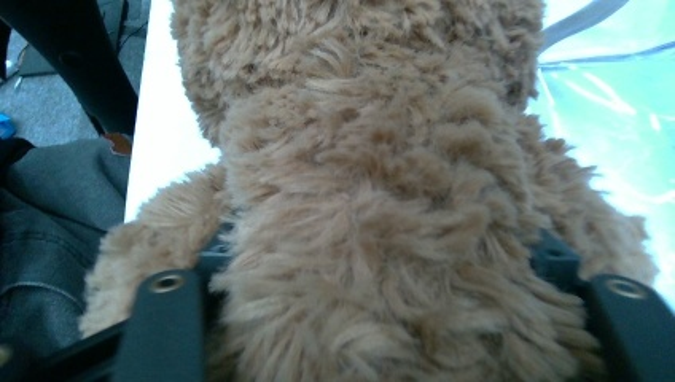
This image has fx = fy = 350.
<question>Please compute the straight-line distance between the brown plush teddy bear @ <374, 207> and the surface at <417, 70>.</question>
<answer>3.6 centimeters</answer>
<question>Which lies at a shorter distance from the camera: the surface at <131, 27> or the brown plush teddy bear @ <374, 207>?</question>
<answer>the brown plush teddy bear @ <374, 207></answer>
<question>Need depth of the surface at <323, 113> from the camera.</question>
<answer>8.0 centimeters</answer>
